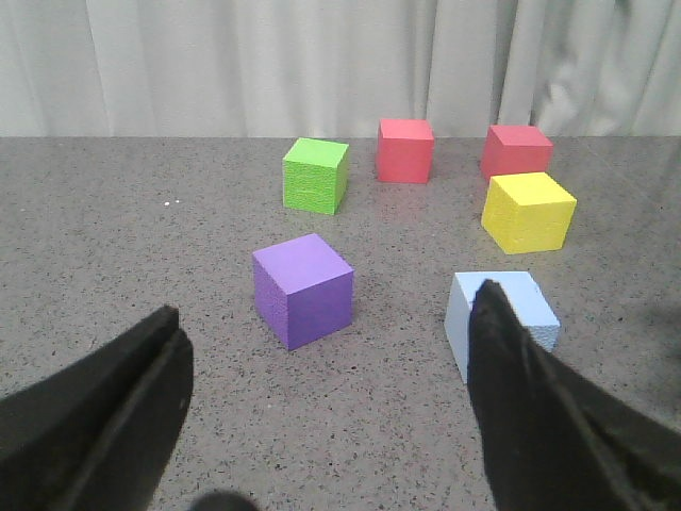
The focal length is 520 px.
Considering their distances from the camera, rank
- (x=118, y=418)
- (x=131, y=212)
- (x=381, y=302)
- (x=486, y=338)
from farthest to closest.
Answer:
1. (x=131, y=212)
2. (x=381, y=302)
3. (x=486, y=338)
4. (x=118, y=418)

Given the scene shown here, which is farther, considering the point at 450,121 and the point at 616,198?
the point at 450,121

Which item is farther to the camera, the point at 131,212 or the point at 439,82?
the point at 439,82

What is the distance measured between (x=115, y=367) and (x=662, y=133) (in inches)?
36.22

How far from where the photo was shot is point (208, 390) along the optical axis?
377 mm

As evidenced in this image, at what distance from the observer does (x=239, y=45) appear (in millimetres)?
679

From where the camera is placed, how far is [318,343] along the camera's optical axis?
1.372 ft

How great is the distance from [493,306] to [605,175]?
66.5cm

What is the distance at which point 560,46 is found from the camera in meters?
0.733

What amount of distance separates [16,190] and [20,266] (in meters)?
0.157

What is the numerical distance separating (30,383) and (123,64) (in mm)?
445

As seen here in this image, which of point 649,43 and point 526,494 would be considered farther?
point 649,43

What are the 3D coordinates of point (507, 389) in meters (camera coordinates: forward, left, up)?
(0.098, -0.031, -0.029)

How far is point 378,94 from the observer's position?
0.729 m

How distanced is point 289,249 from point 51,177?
1.221 ft

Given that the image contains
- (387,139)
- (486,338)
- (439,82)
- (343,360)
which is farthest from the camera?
(439,82)

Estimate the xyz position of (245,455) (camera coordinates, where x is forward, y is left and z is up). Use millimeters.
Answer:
(336, 61, -143)

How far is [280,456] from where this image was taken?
1.104 ft

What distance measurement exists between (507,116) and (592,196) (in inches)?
7.37

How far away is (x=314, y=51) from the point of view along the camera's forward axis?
689 mm

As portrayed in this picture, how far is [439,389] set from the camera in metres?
0.386

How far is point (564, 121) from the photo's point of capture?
2.552 feet

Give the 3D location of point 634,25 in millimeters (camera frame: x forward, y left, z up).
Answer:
(716, -399, 281)
